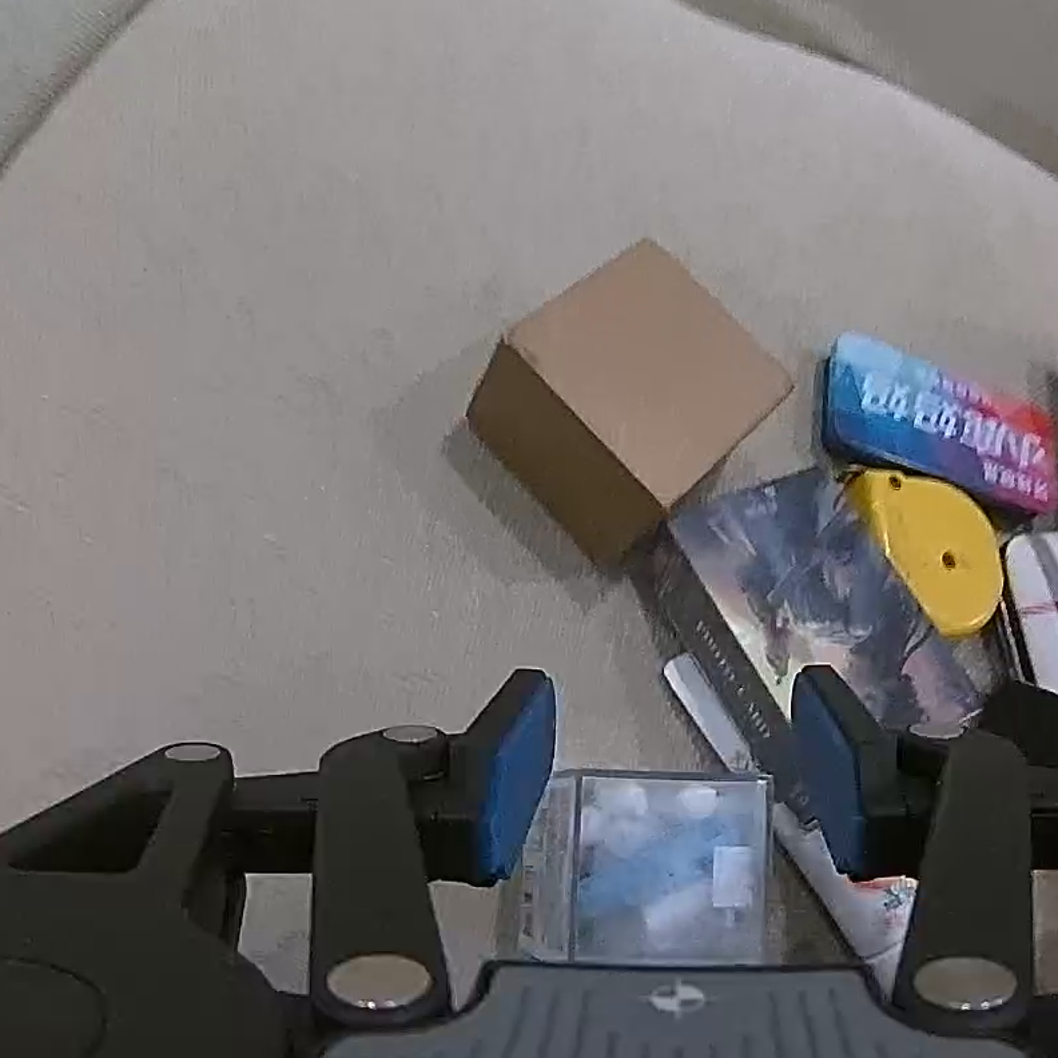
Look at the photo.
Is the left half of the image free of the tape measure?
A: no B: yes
B
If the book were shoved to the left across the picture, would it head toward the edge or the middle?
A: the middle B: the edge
A
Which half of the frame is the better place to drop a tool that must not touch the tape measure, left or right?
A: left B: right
A
